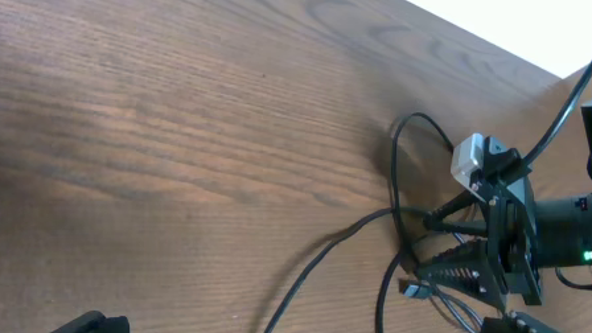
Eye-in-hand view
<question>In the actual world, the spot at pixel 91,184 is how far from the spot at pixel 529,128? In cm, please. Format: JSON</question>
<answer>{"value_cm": 72.1}</answer>
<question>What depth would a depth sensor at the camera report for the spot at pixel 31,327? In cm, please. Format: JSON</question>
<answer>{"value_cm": 22.2}</answer>
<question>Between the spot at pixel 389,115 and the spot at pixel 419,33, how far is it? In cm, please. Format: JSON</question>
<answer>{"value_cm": 21.7}</answer>
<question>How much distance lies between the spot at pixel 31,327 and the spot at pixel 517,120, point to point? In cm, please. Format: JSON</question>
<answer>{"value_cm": 74.4}</answer>
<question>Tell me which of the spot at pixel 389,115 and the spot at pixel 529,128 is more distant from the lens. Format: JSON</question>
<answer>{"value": "spot at pixel 529,128"}</answer>
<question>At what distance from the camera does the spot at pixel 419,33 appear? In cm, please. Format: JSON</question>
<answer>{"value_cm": 64.9}</answer>
